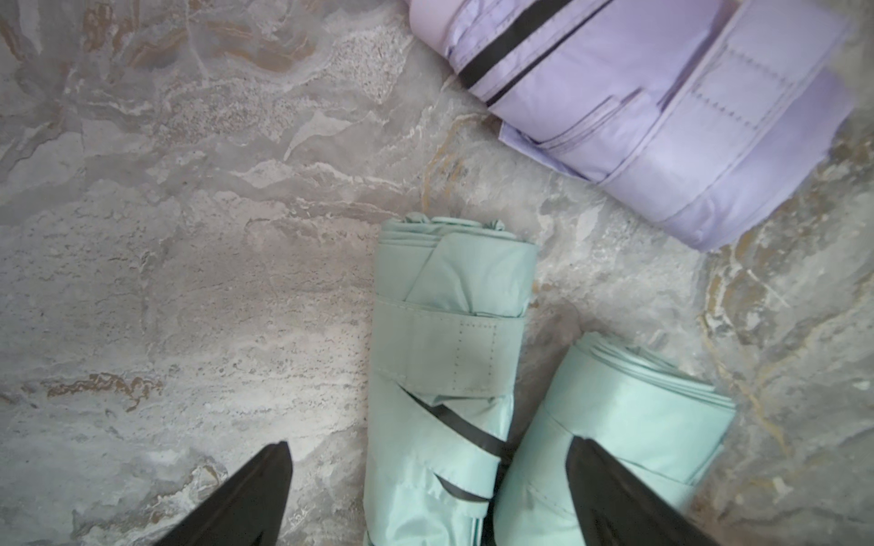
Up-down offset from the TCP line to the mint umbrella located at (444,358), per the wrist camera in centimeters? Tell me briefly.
Estimate: 1.0 centimeters up.
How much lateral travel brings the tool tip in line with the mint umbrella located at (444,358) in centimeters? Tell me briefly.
0.6 centimeters to the right.
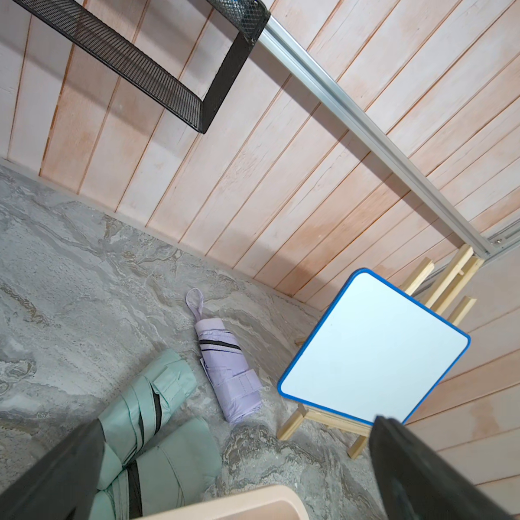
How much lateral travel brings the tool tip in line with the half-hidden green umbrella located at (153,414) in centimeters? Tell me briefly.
9.9 centimeters to the left.
